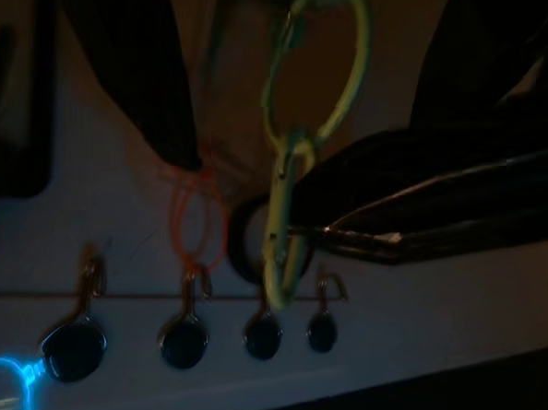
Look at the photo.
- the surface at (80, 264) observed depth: 12.5 centimeters
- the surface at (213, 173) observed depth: 15.6 centimeters
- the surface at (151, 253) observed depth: 14.0 centimeters
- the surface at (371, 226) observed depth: 7.2 centimeters
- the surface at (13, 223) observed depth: 11.3 centimeters
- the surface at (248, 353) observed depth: 16.6 centimeters
